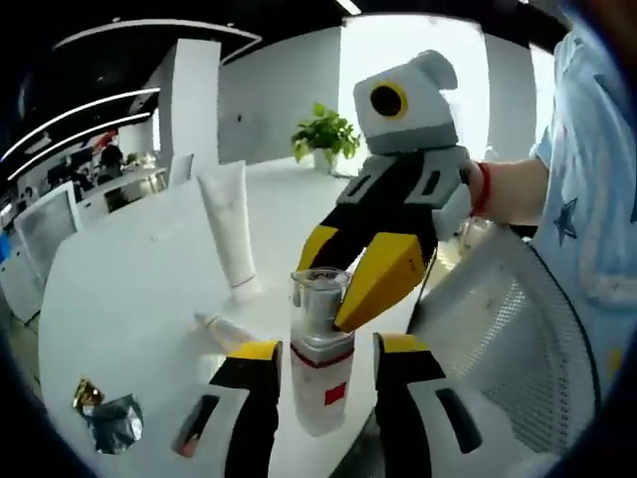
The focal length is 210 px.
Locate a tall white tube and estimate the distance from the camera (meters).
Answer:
(227, 225), 0.222 meters

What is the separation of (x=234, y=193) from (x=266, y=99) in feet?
10.81

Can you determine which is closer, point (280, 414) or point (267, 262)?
point (280, 414)

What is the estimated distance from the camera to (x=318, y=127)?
100.2 centimetres

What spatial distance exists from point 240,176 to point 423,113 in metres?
0.20

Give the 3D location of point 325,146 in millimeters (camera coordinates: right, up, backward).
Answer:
(19, 481, -1030)

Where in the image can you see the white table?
(119, 269)

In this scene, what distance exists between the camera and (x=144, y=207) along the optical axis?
64.7 centimetres

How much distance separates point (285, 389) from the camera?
0.17 m

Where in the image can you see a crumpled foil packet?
(105, 418)

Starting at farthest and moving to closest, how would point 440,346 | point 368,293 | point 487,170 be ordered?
point 440,346, point 487,170, point 368,293

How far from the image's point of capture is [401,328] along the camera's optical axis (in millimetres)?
243

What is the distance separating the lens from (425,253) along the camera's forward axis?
0.09 m

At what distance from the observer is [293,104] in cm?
252.7

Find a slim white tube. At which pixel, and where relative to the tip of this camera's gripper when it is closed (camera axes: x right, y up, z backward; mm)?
(224, 329), offset (-107, -50, -79)

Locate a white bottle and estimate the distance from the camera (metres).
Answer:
(320, 383), 0.089 metres

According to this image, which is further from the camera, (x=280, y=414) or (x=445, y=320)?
(x=445, y=320)

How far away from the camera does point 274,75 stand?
95.01 inches

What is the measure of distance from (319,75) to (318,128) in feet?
6.48

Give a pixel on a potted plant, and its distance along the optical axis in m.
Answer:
[323,134], 1.008 m

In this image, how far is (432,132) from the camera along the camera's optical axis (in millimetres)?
111

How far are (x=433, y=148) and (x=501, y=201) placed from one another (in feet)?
0.36

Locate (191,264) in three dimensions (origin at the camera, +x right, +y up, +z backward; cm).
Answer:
(-24.8, -4.7, -34.6)
